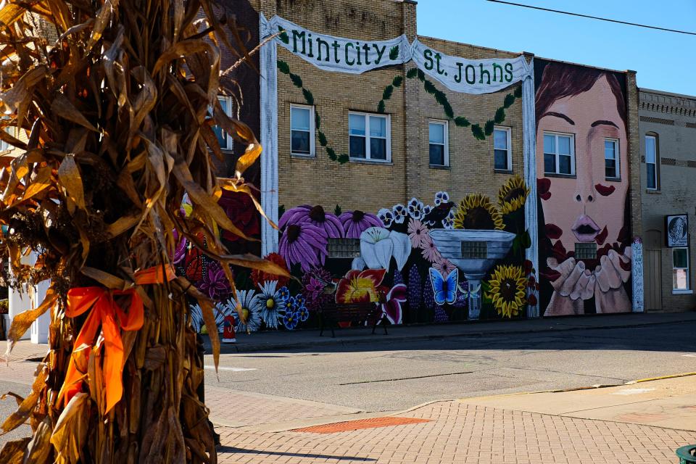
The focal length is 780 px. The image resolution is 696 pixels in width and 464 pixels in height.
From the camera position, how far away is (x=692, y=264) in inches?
1239

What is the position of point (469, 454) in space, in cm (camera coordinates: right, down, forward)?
(105, 193, 678)

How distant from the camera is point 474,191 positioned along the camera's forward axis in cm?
2622

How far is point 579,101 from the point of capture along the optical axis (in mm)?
28828

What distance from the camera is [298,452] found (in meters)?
6.96

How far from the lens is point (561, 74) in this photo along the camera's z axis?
93.5 ft

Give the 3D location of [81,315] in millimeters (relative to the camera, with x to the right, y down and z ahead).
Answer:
(-1130, 355, 3314)

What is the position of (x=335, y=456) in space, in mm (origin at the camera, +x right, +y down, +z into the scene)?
(-109, 1933, 6734)

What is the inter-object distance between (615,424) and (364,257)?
1594cm

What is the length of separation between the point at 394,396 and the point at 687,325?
1692 centimetres

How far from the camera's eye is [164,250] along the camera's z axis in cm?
299

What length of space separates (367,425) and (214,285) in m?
13.2

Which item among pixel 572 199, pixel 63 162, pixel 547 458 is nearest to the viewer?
pixel 63 162

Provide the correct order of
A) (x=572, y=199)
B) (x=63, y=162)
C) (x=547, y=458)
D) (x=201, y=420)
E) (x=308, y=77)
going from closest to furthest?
(x=63, y=162) < (x=201, y=420) < (x=547, y=458) < (x=308, y=77) < (x=572, y=199)

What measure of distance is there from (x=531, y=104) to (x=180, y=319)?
25.7 m

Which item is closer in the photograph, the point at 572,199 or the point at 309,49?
the point at 309,49

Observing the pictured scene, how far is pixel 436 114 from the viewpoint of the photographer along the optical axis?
84.0ft

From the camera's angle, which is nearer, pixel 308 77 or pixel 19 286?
pixel 19 286

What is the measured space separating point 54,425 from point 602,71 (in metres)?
29.2

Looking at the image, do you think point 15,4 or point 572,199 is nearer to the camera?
point 15,4

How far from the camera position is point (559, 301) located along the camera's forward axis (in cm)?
2802

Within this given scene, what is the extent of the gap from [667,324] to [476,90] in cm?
995

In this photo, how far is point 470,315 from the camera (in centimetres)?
2577
